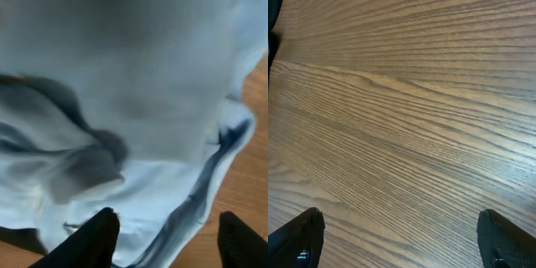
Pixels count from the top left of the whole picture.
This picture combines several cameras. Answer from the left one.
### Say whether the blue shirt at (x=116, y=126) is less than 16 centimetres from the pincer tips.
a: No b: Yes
b

